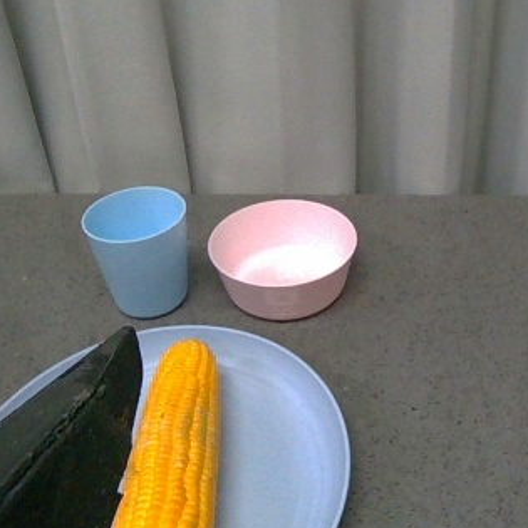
Would someone who claims the blue cup seen at column 133, row 270 lies right of the image centre be mistaken? Yes.
Which side of the image has the blue cup seen at column 133, row 270 in it, left or right? Left.
